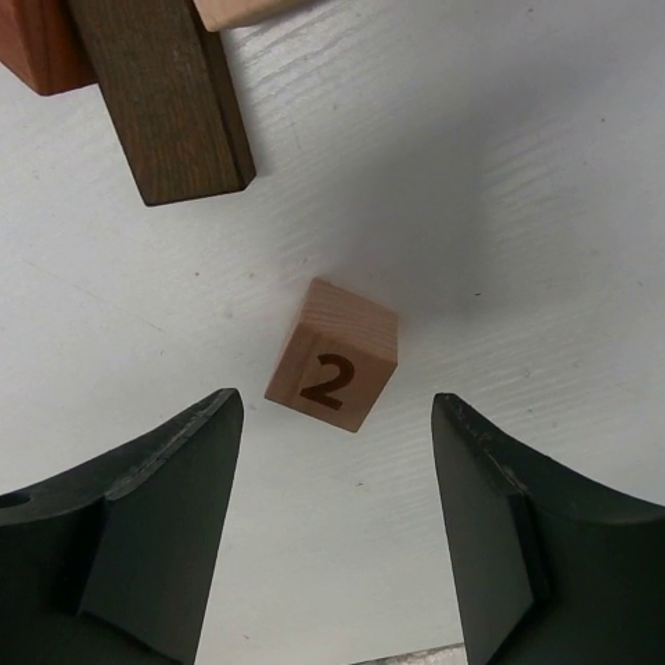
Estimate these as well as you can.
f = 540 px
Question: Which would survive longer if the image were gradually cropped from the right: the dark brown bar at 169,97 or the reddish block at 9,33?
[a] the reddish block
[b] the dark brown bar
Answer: a

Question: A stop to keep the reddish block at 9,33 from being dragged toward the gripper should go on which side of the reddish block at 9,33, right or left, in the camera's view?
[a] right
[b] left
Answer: a

